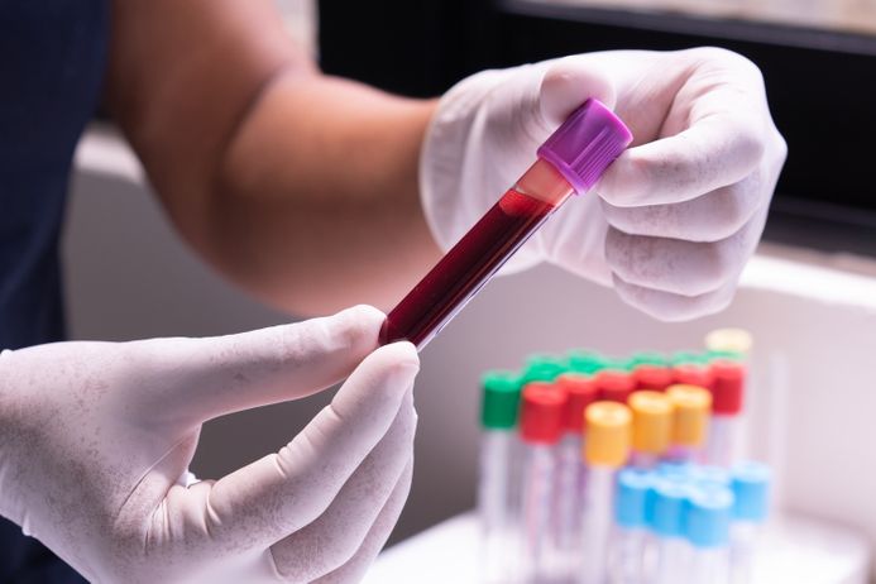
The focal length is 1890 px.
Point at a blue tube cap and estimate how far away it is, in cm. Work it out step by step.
Position in the image: (708, 516)
Edge pixels: (704, 546), (713, 484)
Apparent size = sqrt((713 - 704)**2 + (546 - 484)**2) = 63 px
Real size ~ 1.9 cm
Distance from the camera = focal length * real size / apparent size = 1890 * 1.9 / 63 = 57.0 cm
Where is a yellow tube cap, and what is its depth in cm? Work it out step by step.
Position in the image: (689, 413)
Edge pixels: (689, 386), (690, 445)
Apparent size = sqrt((690 - 689)**2 + (445 - 386)**2) = 59 px
Real size ~ 2.0 cm
Distance from the camera = focal length * real size / apparent size = 1890 * 2.0 / 59 = 64.1 cm
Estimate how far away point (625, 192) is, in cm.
46.4
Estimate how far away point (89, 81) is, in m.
0.613
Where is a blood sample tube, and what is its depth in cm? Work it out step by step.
Position in the image: (510, 223)
Edge pixels: (391, 341), (616, 116)
Apparent size = sqrt((616 - 391)**2 + (341 - 116)**2) = 318 px
Real size ~ 7.7 cm
Distance from the camera = focal length * real size / apparent size = 1890 * 7.7 / 318 = 45.8 cm
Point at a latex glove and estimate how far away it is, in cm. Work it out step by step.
Position in the image: (647, 190)
Edge pixels: (425, 142), (771, 192)
Apparent size = sqrt((771 - 425)**2 + (192 - 142)**2) = 350 px
Real size ~ 9.3 cm
Distance from the camera = focal length * real size / apparent size = 1890 * 9.3 / 350 = 50.2 cm
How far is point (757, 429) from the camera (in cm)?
66.9
